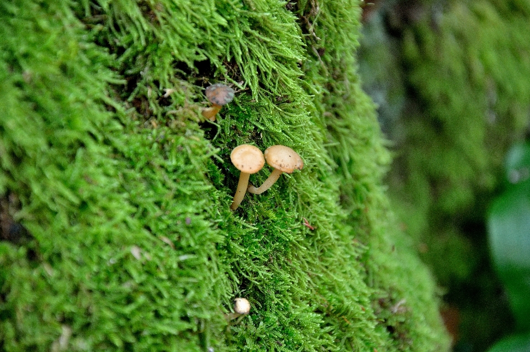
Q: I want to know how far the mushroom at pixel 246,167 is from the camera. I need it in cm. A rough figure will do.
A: 19 cm
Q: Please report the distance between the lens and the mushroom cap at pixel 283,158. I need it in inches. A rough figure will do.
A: 8 in
